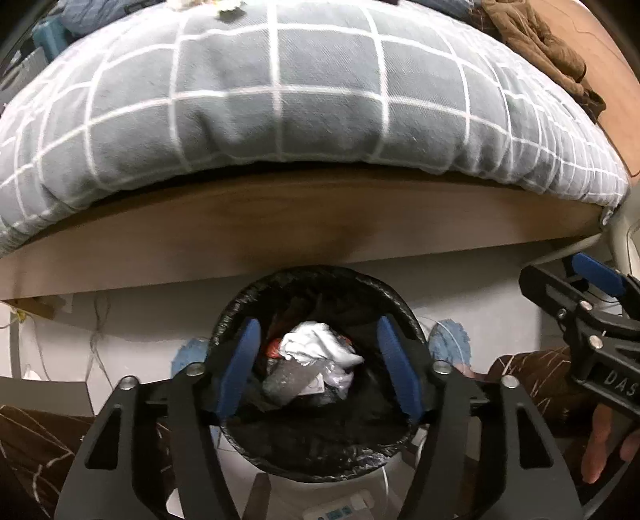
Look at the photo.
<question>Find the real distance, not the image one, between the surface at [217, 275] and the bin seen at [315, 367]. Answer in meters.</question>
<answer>0.264 m</answer>
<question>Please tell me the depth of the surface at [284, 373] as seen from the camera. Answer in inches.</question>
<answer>16.9 in</answer>
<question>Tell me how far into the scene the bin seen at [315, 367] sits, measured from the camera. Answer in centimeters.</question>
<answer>43.8 cm</answer>
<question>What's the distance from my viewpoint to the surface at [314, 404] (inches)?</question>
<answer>17.3 in</answer>
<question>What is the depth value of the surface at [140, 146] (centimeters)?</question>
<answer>7.9 cm</answer>
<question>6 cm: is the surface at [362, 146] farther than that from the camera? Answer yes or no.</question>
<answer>Yes</answer>
